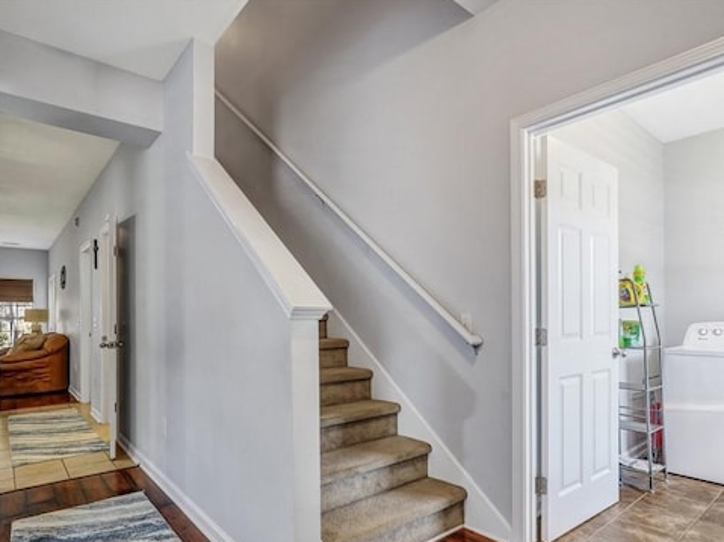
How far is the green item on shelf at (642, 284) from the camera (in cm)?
334.9
